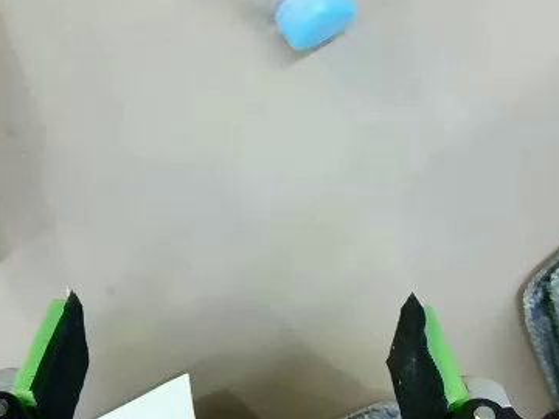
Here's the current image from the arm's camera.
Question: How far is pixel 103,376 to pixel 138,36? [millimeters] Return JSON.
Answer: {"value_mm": 159}

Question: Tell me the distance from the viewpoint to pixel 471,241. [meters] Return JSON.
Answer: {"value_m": 0.242}

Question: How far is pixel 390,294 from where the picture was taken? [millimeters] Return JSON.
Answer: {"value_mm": 242}

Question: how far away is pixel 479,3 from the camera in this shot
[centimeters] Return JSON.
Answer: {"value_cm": 24.6}

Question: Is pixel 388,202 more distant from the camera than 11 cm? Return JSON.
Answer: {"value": true}

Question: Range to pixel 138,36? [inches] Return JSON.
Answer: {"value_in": 9.7}

